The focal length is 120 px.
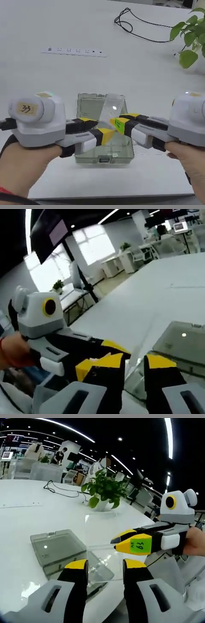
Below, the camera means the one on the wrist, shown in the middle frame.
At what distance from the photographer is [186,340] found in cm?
24.3

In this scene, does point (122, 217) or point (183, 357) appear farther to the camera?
point (122, 217)

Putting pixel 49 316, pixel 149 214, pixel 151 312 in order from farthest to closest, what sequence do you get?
pixel 149 214 > pixel 151 312 > pixel 49 316

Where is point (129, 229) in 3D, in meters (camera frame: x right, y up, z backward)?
(1.196, 4.313, -5.374)

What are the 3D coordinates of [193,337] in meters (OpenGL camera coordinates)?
(0.218, -0.071, -0.238)

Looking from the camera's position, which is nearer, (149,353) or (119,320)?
(149,353)

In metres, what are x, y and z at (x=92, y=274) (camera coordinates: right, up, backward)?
(-0.450, 1.562, -5.064)

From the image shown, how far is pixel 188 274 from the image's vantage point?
527 mm

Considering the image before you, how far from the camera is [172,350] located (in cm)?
24.6

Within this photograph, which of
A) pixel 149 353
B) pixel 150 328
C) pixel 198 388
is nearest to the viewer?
pixel 198 388

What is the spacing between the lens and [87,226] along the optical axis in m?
4.68

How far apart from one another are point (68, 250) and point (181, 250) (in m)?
1.84

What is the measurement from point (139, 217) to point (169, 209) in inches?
138.60

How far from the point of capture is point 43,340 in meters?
0.16

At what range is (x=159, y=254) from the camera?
1.92m

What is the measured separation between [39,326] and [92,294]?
930mm

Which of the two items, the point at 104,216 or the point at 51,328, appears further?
the point at 104,216

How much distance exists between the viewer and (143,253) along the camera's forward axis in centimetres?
314.0

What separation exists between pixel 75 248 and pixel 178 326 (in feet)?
17.35

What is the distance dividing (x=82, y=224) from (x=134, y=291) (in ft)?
17.41

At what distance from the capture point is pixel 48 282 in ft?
14.62

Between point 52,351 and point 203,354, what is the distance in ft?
0.92

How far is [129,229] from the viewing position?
537.2 centimetres
